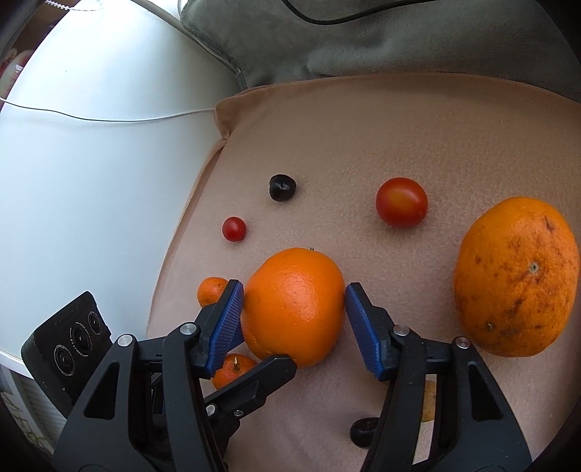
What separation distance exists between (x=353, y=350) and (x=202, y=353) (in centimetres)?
9.7

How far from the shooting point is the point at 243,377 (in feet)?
0.29

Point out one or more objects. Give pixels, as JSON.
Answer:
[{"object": "white table", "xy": [90, 163]}]

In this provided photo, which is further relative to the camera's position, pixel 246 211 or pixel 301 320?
pixel 246 211

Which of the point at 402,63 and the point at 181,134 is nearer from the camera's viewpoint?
the point at 402,63

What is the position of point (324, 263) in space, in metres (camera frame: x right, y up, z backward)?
(0.019, -0.019, -0.126)

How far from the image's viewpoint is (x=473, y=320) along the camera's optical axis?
0.212 ft

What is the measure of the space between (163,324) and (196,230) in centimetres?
15.2

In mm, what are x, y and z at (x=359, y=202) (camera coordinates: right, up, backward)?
(49, 19, -158)

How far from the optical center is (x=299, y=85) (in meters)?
0.23

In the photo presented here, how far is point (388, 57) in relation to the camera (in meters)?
0.14

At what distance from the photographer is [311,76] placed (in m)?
0.23

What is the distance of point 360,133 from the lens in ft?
0.58

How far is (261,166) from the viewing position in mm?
244

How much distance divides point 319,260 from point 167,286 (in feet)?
0.88

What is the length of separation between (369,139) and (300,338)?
0.512 ft

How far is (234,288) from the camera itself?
10.8 cm

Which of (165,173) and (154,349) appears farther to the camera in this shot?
(165,173)
